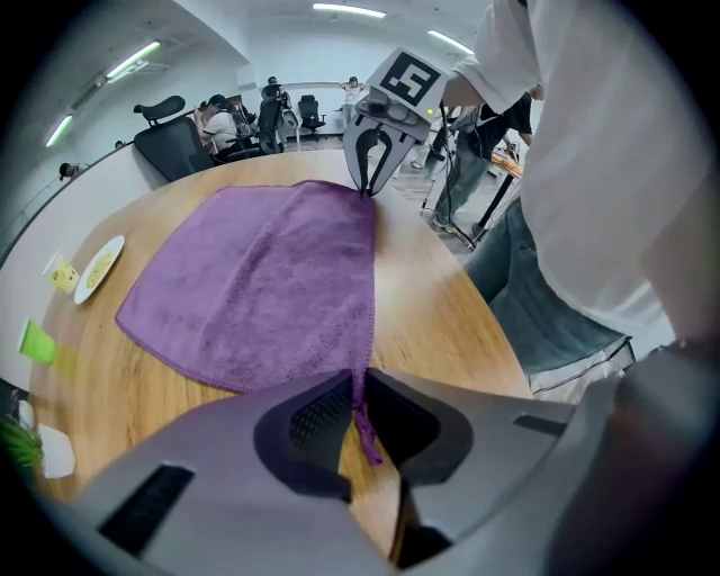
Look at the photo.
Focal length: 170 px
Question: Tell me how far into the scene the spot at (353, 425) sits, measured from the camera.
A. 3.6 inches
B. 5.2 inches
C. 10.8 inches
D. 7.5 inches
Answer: A

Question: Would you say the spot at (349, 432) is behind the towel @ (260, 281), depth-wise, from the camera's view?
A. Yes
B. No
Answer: B

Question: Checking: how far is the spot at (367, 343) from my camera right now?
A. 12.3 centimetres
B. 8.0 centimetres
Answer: A

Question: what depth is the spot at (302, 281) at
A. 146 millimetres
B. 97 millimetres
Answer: A

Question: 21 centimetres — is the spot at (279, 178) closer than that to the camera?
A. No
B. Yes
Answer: A

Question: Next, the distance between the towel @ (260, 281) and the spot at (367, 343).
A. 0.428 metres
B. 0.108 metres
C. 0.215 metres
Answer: B

